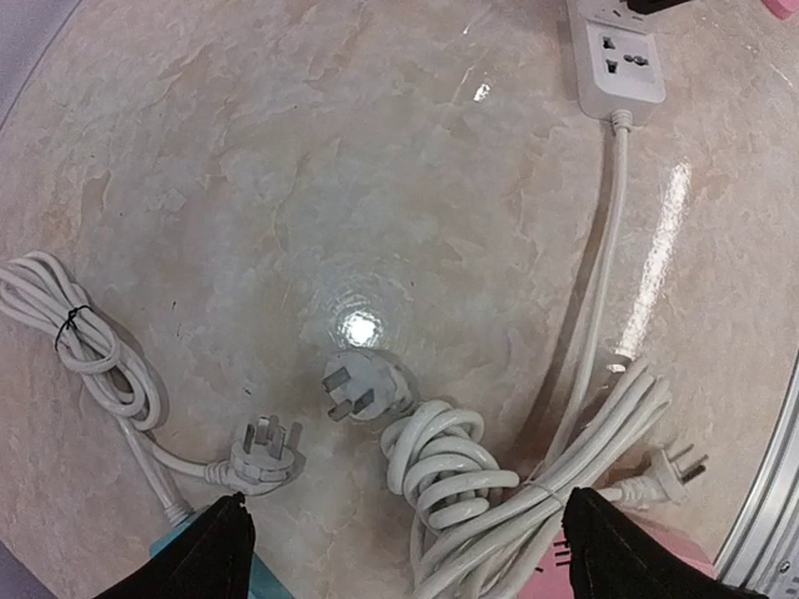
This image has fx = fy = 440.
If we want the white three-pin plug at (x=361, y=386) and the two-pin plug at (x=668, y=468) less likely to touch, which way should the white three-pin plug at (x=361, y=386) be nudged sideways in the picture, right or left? Left.
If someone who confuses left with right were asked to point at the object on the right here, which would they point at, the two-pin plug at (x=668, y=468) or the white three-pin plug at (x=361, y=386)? The white three-pin plug.
